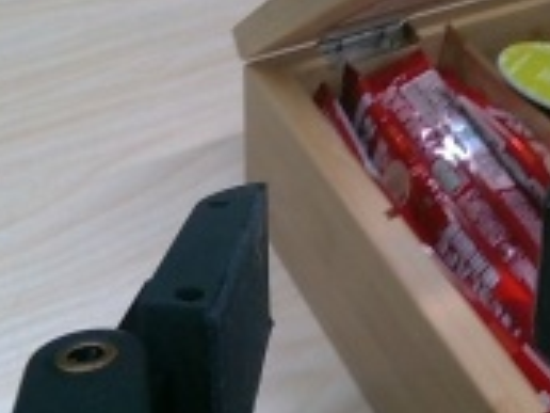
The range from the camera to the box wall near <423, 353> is 19 cm.
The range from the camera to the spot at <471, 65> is 25 cm.
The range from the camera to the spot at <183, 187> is 30 cm.
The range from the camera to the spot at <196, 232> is 9 cm.
